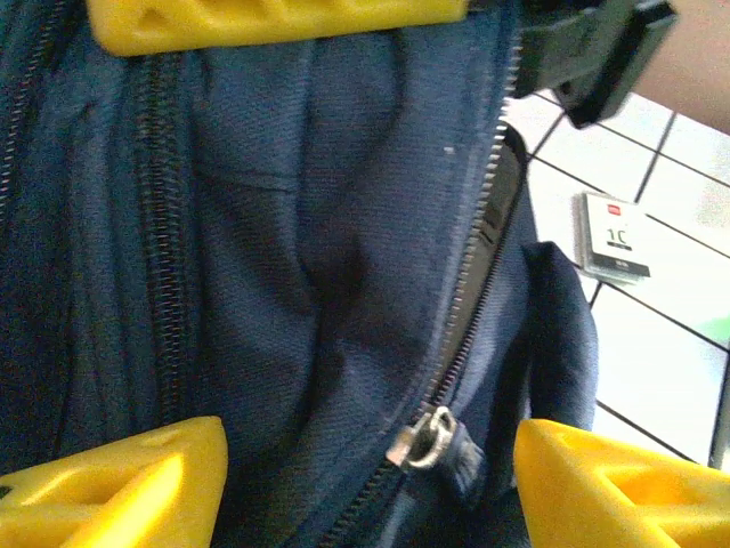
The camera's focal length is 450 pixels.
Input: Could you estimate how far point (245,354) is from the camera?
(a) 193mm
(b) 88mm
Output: b
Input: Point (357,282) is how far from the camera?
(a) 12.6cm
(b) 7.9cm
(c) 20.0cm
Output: b
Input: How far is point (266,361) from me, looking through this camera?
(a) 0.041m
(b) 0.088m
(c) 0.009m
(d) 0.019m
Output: b
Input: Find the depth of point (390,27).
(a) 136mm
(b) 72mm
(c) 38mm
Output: b
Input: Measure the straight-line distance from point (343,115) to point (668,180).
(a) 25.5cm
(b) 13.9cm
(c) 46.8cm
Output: c
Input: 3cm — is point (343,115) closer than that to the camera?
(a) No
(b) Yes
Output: a
